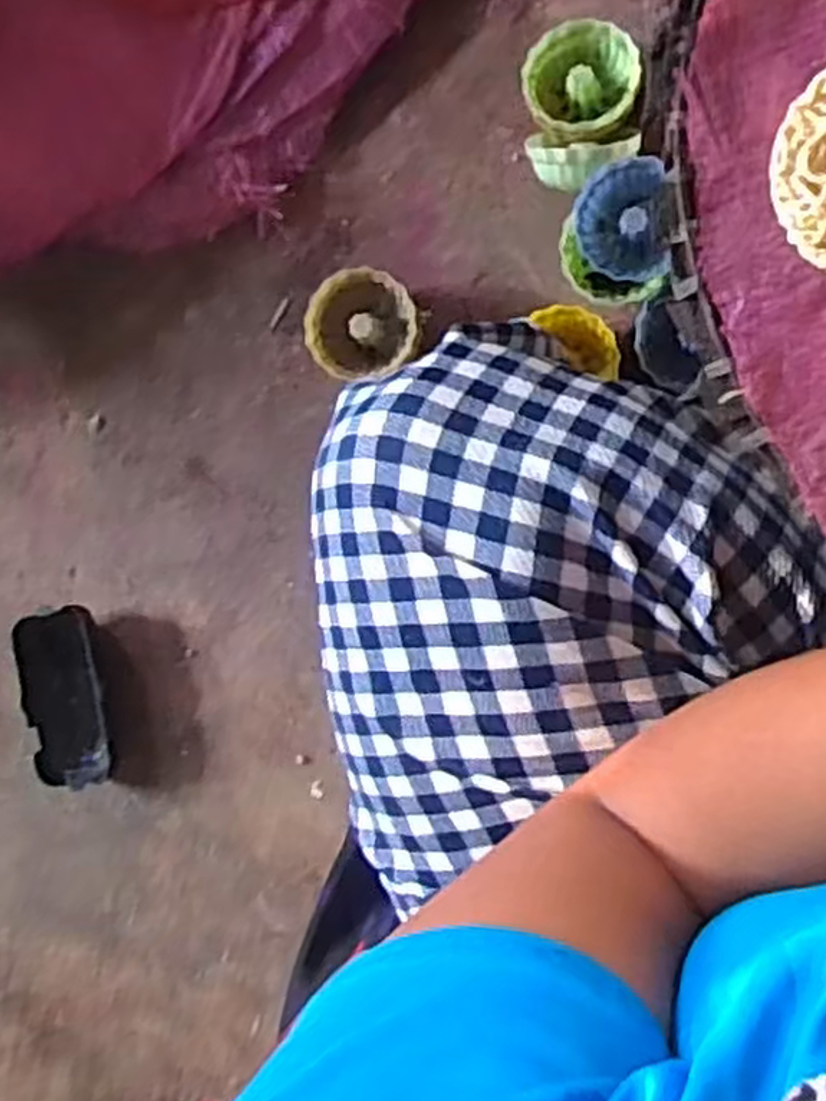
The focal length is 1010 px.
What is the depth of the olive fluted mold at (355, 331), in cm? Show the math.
Endpoints: (303, 324), (423, 324)
Physical span ≈ 7.0 cm
Span in pixels = 423 − 303 = 120 px
Depth = focal length × physical span / span in pixels = 1010 × 7.0 / 120 = 58.9 cm
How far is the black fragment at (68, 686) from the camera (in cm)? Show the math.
Endpoints: (51, 609), (78, 790)
Physical span ≈ 11.5 cm
Span in pixels = √((78 − 51)² + (790 − 609)²) = 183 px
Depth = focal length × physical span / span in pixels = 1010 × 11.5 / 183 = 63.5 cm
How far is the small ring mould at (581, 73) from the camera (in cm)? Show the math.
Endpoints: (520, 77), (644, 77)
Physical span ≈ 6.9 cm
Span in pixels = 644 − 520 = 124 px
Depth = focal length × physical span / span in pixels = 1010 × 6.9 / 124 = 56.2 cm
